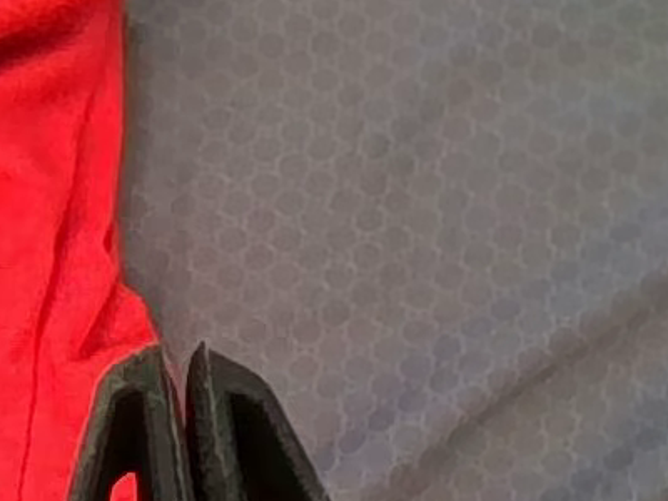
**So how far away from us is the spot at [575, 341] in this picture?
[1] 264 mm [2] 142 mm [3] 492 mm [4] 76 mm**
1

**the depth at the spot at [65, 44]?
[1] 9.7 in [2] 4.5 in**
1

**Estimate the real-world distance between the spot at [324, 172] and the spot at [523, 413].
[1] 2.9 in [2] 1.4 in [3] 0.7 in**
1

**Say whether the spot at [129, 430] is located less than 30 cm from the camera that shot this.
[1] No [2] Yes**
2

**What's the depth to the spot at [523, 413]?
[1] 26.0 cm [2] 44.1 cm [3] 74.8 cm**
1

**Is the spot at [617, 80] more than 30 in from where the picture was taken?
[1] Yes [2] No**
2

